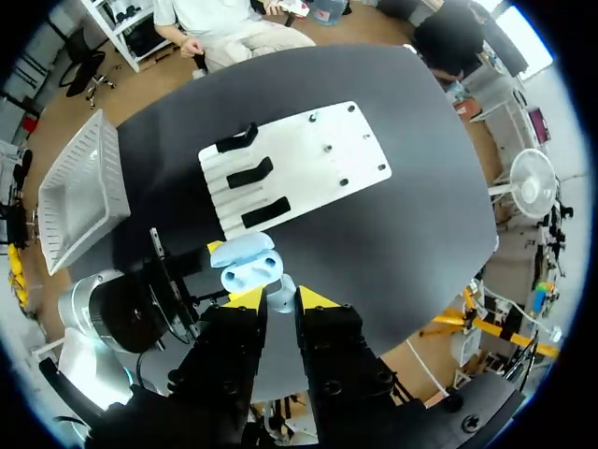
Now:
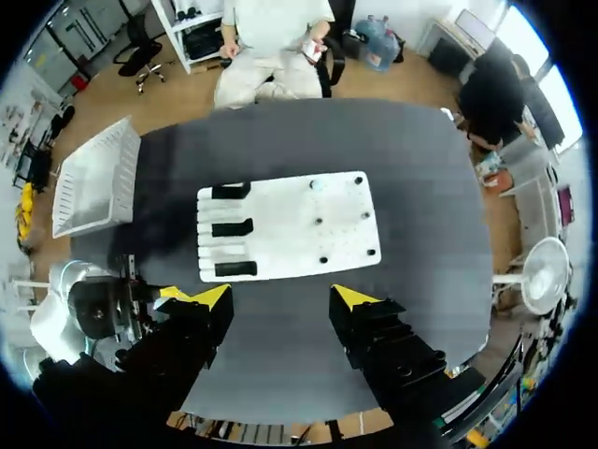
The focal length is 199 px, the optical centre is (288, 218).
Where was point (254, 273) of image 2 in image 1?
[287, 209]
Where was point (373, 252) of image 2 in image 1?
[383, 166]
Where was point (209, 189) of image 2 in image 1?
[212, 146]
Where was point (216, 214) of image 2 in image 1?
[224, 169]
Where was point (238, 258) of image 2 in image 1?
[263, 203]
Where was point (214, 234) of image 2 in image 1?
[232, 185]
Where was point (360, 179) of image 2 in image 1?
[352, 107]
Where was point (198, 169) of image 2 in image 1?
[189, 138]
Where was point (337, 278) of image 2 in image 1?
[361, 197]
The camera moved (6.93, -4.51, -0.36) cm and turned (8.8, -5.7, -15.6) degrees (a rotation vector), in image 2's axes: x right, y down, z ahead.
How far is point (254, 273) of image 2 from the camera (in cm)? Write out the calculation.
Same point in image 1: (287, 209)
Lens distortion: small
Corrected for the turn = (287, 209) rotated by (-8.8, 5.7, 15.6) degrees = (305, 242)
Disparity in x = 305 - 254 = 51 px
Pixels from centre = 305 - 288 = 17 px
Depth = (focal length × move right - pixels from centre × move ahead) / disparity = (199 × 6.93 - 17 × (-0.36)) / 51 = (1379.07 - (-6.12)) / 51 = 1385.19 / 51 = 27.2 cm
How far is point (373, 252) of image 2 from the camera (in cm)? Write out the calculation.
Same point in image 1: (383, 166)
Lens distortion: too large to triangulate
Estimated depth ≈ 29.8 cm
